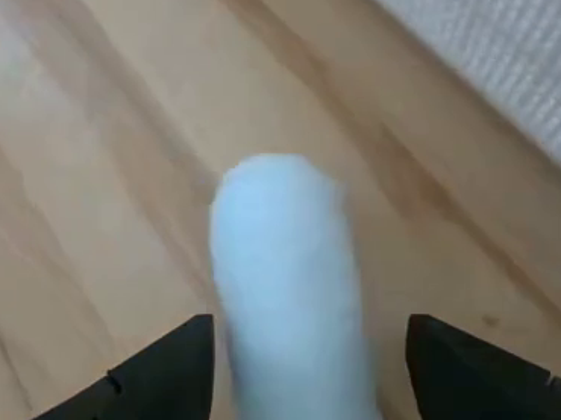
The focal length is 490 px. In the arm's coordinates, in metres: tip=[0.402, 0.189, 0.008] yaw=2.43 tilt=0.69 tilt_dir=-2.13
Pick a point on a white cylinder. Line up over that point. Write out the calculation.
White cylinder: at (296, 331)
Going straight down, the gripper lands at: (309, 333)
Offset right in the image ≈ -0.003 m
Offset up in the image ≈ 0.001 m
Image right, in the arm's axes = (cos(yaw), sin(yaw)) = (cos(2.43), sin(2.43)) = (-0.757, 0.653)
Image up, in the arm's axes = (-sin(yaw), cos(yaw)) = (-0.653, -0.757)
Move = offset right × image right + offset up × image up = -0.003 × (-0.757, 0.653) + 0.001 × (-0.653, -0.757) = (0.002, -0.003) m
Target = tip + move = (0.402, 0.189) + (0.002, -0.003) = (0.404, 0.186) m
Length of the move = √(0.002² + (-0.003)²) = 0.004 m
Lined up to begin with (within 0.02 m)? 0.004 < 0.02, so yes
